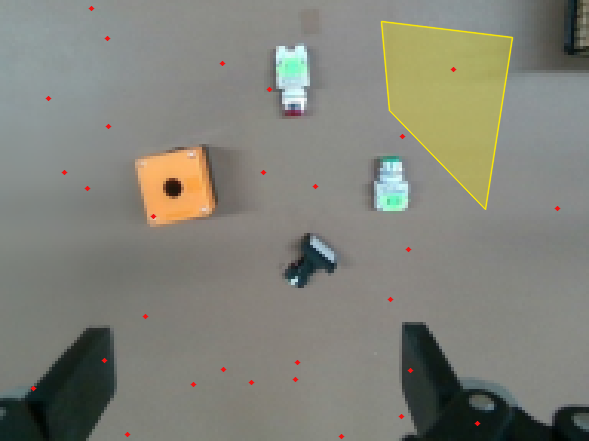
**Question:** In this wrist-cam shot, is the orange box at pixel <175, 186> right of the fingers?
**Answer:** no

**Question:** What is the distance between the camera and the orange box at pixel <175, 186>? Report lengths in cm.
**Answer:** 55.5

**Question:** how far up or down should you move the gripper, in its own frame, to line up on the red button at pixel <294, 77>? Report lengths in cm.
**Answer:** up 11.4

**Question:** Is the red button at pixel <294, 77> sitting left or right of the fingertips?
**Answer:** right

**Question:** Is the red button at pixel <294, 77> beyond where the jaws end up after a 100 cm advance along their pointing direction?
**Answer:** no

